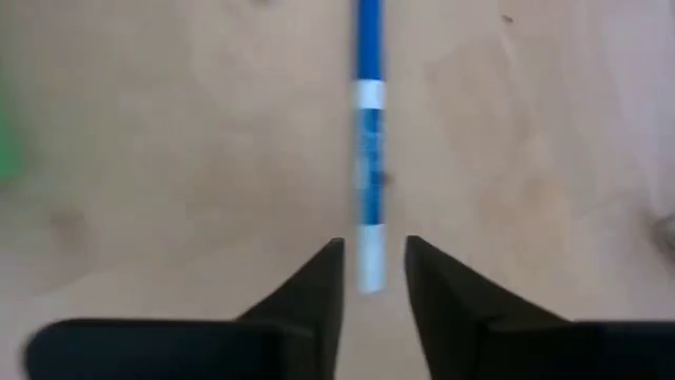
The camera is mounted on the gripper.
- Tell me how far into the scene the spot at pixel <128, 155> sits, measured from the camera.
- approx. 13.3 centimetres
- If I'm looking through this camera, how far away is the spot at pixel <479, 229>?
- approx. 16.2 centimetres
- For my depth test, please say which of the spot at pixel <567, 215> and the spot at pixel <431, 285> is the farther object.
- the spot at pixel <567, 215>
- Does the camera see the spot at pixel <176, 337> at a greater distance than the spot at pixel <412, 217>? Answer yes or no.
- no
- What distance separates the spot at pixel <431, 285> from the spot at pixel <176, 337>?
- approx. 6.0 centimetres
